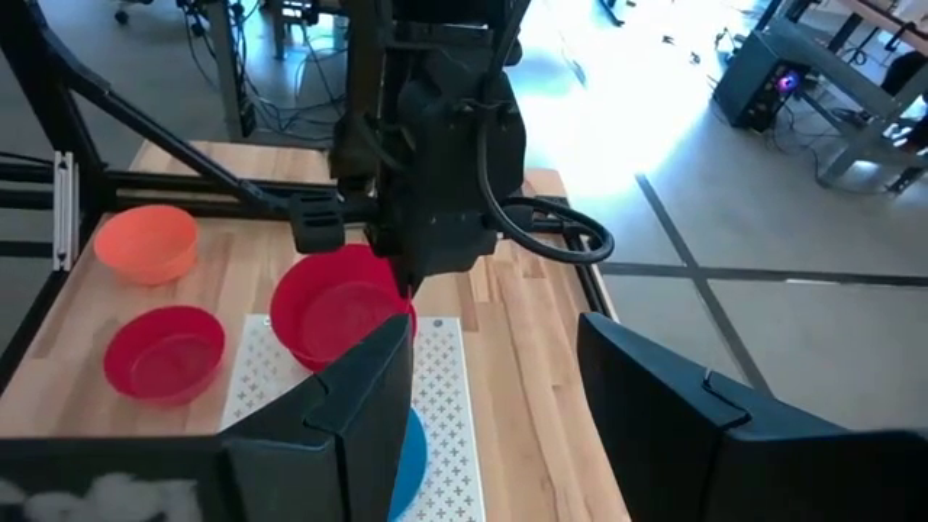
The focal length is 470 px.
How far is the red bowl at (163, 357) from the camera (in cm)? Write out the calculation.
Physical size ≈ 11.0 cm
Opposite edges: (151, 402), (175, 306)
Size in pixels = √((175 − 151)² + (402 − 306)²) = 99 px
Distance = focal length × physical size ÷ size in pixels = 470 × 11.0 ÷ 99 = 52.2 cm
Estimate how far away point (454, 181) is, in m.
0.26
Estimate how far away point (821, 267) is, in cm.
232.5
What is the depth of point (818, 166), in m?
3.02
